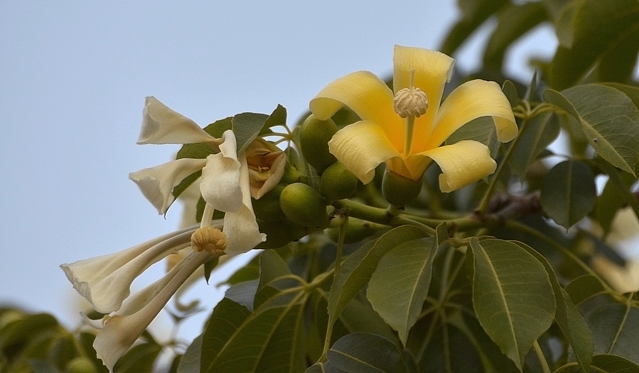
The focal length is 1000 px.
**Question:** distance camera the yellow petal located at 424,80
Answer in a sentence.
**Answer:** The distance from the camera to the yellow petal located at 424,80 comes out to 55.9 cm.

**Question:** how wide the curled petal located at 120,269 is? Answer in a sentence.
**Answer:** In reality, the curled petal located at 120,269 is 2.2 cm wide.

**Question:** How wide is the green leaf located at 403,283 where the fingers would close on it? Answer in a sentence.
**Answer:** The width of the green leaf located at 403,283 is 2.9 cm.

